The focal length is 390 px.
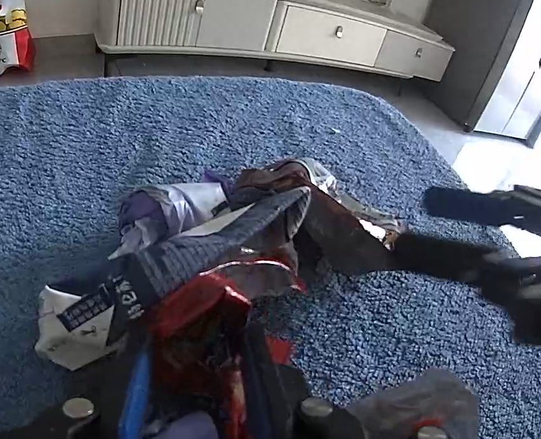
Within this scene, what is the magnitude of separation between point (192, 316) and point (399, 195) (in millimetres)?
236

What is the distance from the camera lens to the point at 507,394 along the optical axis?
0.199 m

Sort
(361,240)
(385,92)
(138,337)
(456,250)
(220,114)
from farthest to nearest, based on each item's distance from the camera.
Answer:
(385,92) → (220,114) → (361,240) → (456,250) → (138,337)

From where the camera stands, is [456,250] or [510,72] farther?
[510,72]

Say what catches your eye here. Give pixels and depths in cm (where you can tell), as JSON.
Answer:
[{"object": "low white cabinet", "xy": [267, 21], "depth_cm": 134.4}, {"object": "crumpled red wrapper", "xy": [204, 344], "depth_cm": 11.9}, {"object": "clear wrapper", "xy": [420, 401]}]

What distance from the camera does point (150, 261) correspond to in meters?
0.131

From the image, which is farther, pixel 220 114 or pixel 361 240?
pixel 220 114

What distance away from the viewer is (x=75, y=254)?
0.591 ft

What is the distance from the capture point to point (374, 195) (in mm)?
295

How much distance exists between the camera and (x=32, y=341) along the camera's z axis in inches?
5.56

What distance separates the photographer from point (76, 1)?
3.889 ft

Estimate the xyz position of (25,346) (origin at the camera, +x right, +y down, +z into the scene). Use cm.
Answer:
(-10.4, 5.6, 13.9)

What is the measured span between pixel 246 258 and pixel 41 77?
135.5 cm

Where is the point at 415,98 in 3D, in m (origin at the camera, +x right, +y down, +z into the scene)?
(0.836, -0.669, 2.019)

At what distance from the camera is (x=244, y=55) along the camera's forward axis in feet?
4.633

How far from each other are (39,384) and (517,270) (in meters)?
0.198

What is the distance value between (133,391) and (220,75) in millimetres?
1488

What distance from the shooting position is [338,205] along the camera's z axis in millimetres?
202
